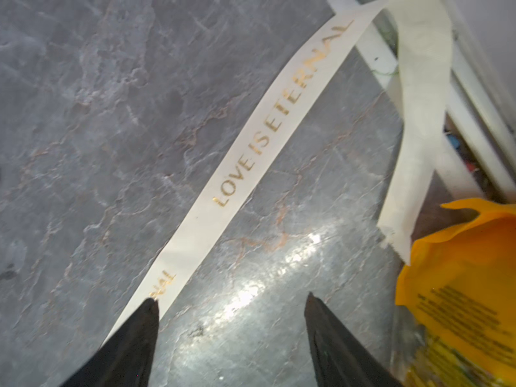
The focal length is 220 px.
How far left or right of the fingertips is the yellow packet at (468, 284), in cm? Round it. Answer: Should be 12 cm right.
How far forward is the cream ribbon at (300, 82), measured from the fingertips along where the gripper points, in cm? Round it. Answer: The cream ribbon at (300, 82): 6 cm.
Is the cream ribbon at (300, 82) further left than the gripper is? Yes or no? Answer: no
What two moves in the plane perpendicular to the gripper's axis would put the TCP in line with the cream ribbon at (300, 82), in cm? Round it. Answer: You'd move 4 cm right and 8 cm up.
